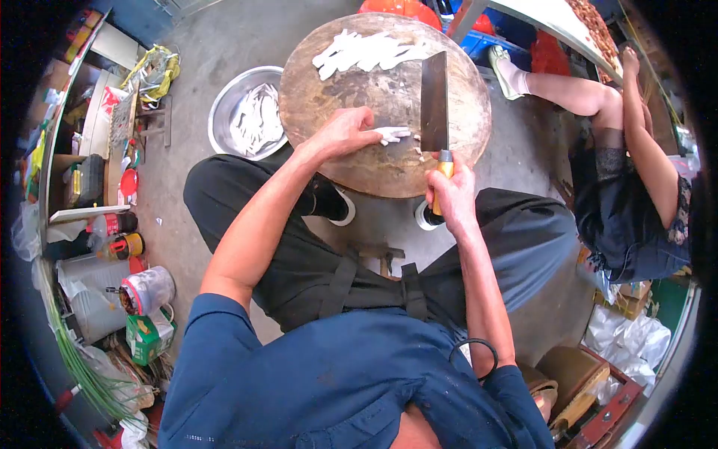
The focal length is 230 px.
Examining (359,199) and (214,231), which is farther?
(359,199)

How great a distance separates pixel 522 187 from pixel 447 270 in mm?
648

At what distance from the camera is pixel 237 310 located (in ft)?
0.718

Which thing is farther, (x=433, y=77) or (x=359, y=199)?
(x=359, y=199)

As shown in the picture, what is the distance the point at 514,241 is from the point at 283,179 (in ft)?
1.208

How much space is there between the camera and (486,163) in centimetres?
75.4

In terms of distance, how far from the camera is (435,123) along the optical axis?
0.327m

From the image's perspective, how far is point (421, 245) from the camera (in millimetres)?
768

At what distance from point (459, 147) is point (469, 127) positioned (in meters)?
0.056

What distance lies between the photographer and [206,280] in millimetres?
240

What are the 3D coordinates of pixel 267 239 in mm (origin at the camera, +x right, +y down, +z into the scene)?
(-119, 12, 285)

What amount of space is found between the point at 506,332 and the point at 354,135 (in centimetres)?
38.3

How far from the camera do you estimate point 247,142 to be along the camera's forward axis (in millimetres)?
705

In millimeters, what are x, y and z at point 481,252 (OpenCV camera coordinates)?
(177, 32, 295)

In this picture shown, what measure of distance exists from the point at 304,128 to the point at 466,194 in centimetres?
30.9

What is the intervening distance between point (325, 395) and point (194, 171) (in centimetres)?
33.9

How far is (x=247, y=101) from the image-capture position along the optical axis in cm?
66.5

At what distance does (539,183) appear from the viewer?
75.2 centimetres

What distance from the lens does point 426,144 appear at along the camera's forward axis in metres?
0.363

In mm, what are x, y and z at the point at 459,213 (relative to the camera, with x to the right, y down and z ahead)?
(141, -24, 296)
